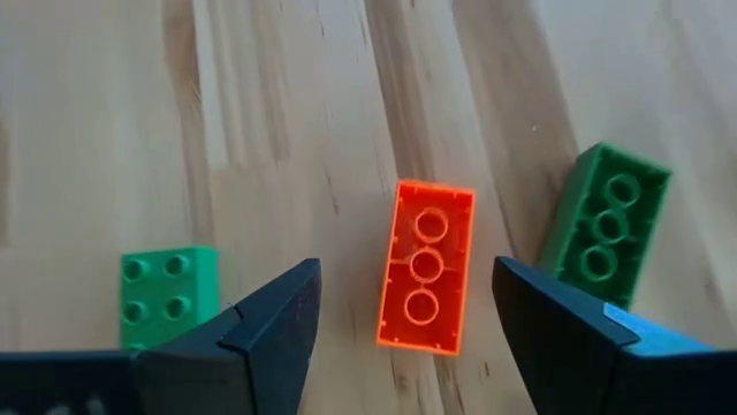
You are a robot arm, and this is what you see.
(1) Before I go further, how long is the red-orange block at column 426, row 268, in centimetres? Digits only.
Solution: 6.4
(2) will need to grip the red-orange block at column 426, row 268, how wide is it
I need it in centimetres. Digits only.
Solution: 3.2
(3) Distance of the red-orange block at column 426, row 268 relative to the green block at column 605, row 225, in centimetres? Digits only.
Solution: 7.6
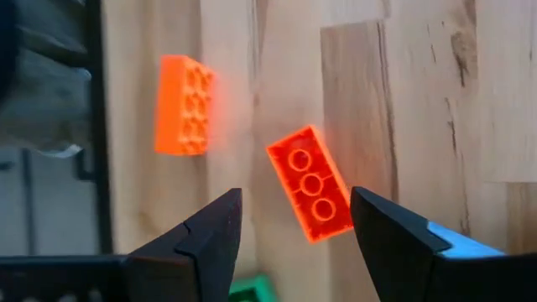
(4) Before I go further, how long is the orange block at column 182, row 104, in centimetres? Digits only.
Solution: 6.4
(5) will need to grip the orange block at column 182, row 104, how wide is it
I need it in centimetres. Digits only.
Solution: 3.9
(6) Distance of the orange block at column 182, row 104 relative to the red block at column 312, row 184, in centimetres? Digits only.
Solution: 9.4
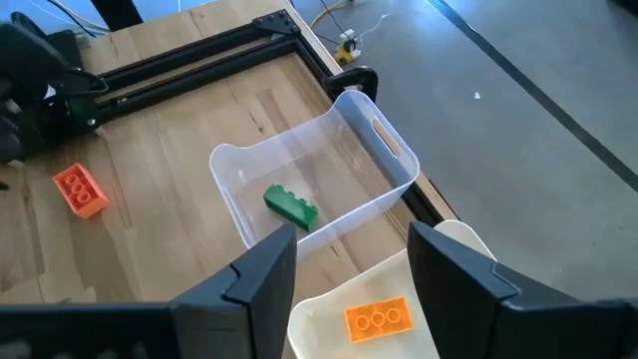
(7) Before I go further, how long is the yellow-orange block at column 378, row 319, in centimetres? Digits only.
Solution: 6.5
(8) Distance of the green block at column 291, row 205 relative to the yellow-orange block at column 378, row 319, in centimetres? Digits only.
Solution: 14.9
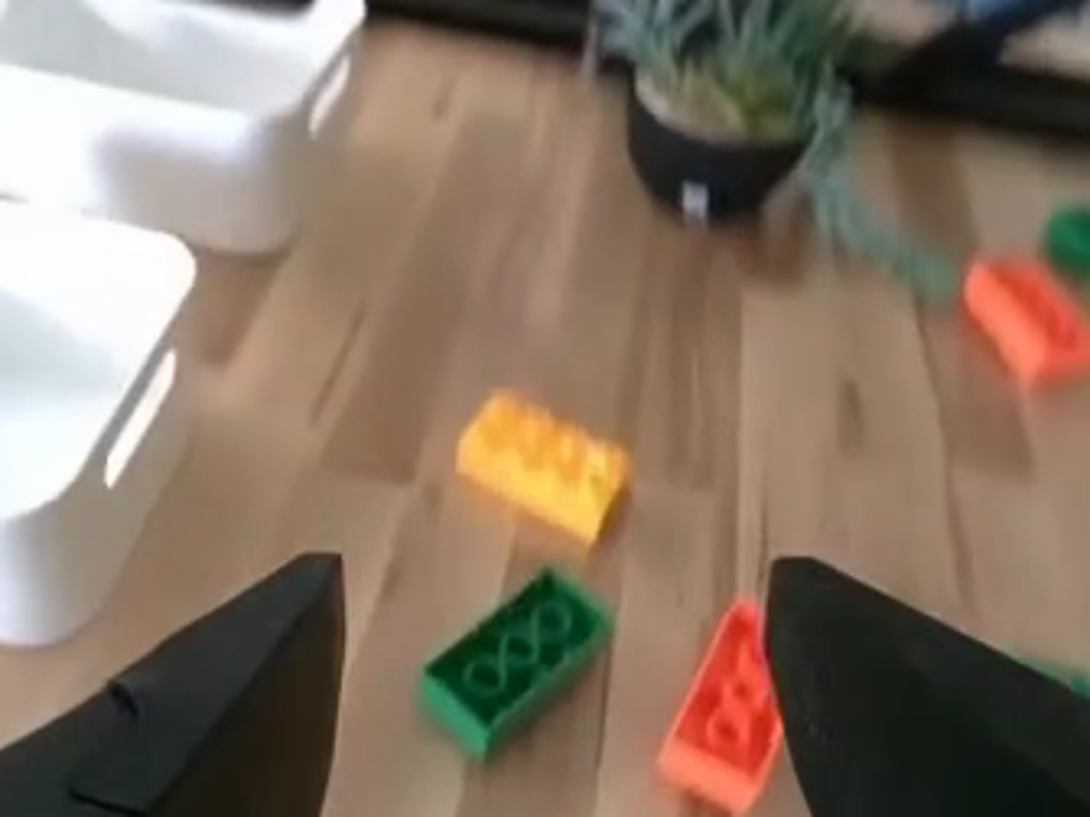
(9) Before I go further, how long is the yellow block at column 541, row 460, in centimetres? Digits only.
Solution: 7.0
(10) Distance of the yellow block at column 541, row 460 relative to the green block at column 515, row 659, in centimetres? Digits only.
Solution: 8.8
